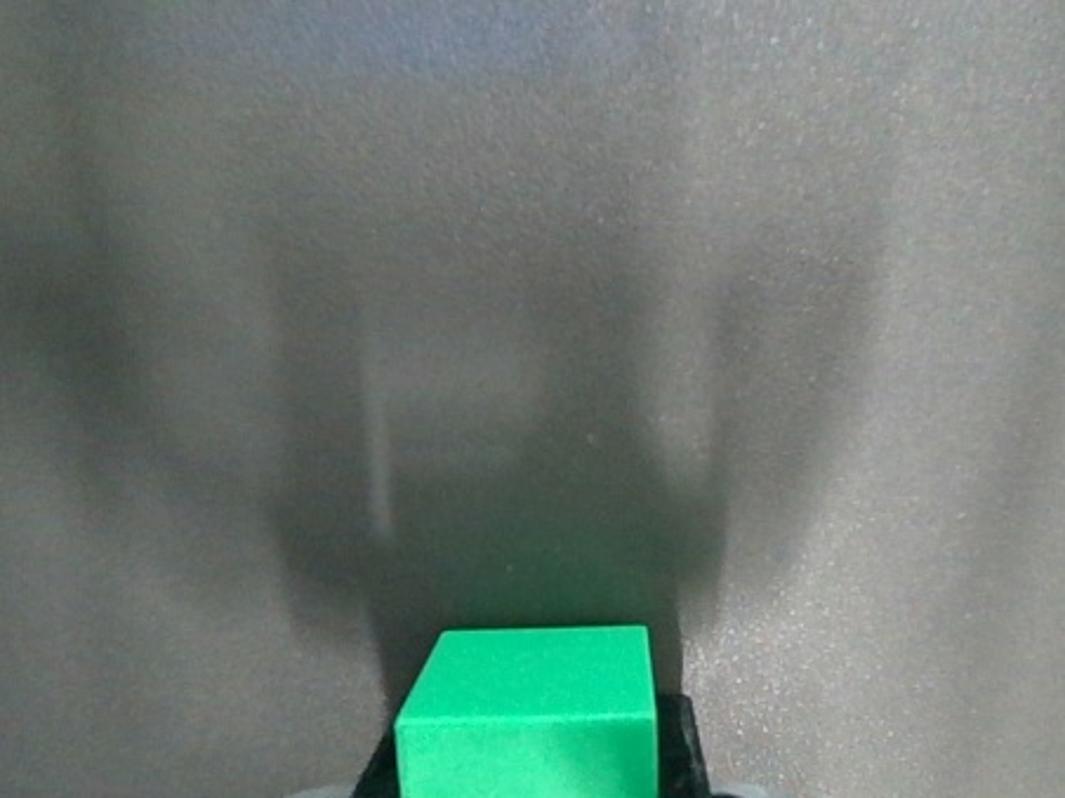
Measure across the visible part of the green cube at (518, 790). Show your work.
Real size ≈ 3.3 cm
Edge pixels: (400, 794), (655, 786)
Apparent size = √((655 − 400)² + (794 − 786)²) = 255 px
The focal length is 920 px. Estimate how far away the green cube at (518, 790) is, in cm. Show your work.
Distance = focal length × real size / apparent size = 920 × 3.3 / 255 = 11.9 cm
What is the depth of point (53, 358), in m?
0.144
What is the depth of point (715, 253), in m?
0.138
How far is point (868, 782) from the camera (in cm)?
17.1
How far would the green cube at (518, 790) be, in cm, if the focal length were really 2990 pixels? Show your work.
Distance = focal length × real size / apparent size = 2990 × 3.3 / 255 = 38.7 cm
